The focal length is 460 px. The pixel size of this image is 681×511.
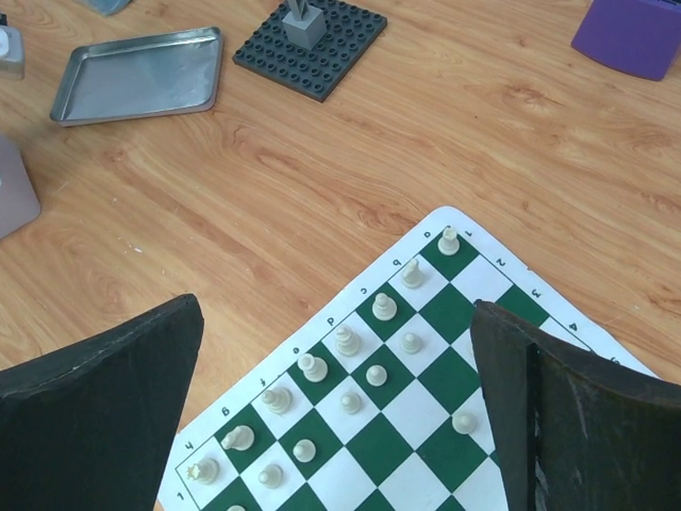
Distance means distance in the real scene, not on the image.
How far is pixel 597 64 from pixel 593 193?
15.0cm

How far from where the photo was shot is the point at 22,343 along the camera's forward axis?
422mm

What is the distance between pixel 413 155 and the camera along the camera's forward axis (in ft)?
1.422

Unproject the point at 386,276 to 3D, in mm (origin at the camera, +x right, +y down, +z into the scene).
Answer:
(40, 18, 388)

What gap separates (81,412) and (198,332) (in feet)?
0.210

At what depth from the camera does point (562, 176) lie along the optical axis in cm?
39.9

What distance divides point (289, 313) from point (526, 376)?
30.4 cm

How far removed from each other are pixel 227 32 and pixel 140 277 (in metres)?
0.315

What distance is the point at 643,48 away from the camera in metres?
0.407

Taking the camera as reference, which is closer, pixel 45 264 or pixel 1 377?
pixel 1 377

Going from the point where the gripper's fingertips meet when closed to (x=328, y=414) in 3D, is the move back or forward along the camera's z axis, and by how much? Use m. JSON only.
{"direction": "forward", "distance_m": 0.202}

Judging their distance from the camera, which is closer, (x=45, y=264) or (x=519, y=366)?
(x=519, y=366)

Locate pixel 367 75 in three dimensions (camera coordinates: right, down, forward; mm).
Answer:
(29, -192, 484)

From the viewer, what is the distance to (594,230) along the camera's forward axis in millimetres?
375

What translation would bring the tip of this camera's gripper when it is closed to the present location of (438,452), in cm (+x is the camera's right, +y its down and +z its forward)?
(7.3, 12.6, 17.8)

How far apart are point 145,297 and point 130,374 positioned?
1.122 ft

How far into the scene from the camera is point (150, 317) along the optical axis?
0.126 meters

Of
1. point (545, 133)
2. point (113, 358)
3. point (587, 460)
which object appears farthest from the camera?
point (545, 133)

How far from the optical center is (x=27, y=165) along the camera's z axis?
51.2 centimetres

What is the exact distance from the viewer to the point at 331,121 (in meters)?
0.466

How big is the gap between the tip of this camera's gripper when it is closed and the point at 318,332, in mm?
234

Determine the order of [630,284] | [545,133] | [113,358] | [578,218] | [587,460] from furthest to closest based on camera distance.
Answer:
[545,133]
[578,218]
[630,284]
[113,358]
[587,460]

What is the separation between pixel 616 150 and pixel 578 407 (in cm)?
40.4

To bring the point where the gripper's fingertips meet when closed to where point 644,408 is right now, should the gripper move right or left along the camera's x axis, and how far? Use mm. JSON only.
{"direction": "right", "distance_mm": 42}

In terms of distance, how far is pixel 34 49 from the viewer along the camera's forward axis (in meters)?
0.594

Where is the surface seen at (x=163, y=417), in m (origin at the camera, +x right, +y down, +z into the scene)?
(-0.046, 0.042, 0.120)

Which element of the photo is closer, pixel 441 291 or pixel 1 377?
pixel 1 377
